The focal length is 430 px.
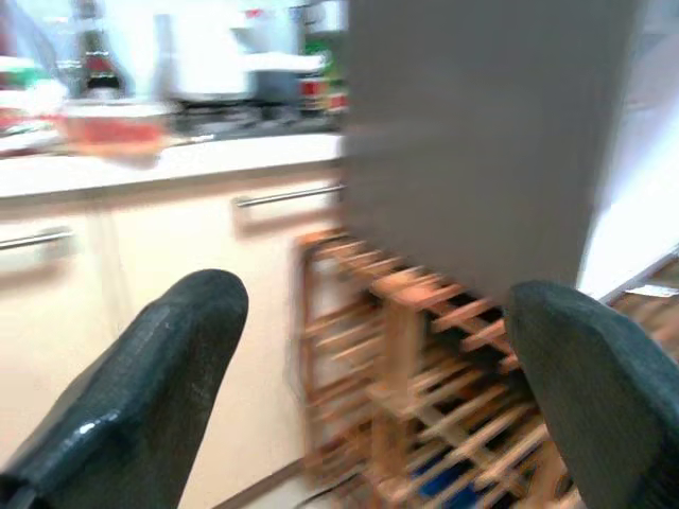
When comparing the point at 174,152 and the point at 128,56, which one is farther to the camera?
the point at 128,56

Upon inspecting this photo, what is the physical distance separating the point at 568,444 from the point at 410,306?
0.484m

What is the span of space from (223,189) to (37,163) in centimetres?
23.8

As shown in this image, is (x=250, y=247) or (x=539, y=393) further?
(x=250, y=247)

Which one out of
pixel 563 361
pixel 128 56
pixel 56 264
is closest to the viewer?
pixel 563 361

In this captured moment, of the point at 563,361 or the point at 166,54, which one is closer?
the point at 563,361

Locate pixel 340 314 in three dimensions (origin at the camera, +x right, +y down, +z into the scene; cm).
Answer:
(-0.5, 11.5, 84.6)

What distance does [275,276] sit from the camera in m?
0.784

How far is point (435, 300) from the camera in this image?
55.4 cm

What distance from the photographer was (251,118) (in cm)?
85.1

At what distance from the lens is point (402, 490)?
2.366 ft

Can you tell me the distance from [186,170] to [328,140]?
0.238m

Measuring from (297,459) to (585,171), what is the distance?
0.856 metres

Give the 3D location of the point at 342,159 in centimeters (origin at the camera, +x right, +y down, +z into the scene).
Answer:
(-0.1, -15.2, 69.1)

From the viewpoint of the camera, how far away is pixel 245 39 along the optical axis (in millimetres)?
919

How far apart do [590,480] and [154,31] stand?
3.250 feet

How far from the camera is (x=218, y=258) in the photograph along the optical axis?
70.2 centimetres

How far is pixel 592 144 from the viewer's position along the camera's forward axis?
37.5 centimetres

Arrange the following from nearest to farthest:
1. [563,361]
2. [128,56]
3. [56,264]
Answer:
[563,361]
[56,264]
[128,56]

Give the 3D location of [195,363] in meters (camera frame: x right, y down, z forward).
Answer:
(-0.024, 0.018, 0.072)

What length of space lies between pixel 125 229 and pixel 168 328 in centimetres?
59.2

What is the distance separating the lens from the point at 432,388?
2.132ft

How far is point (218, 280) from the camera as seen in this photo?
87 mm
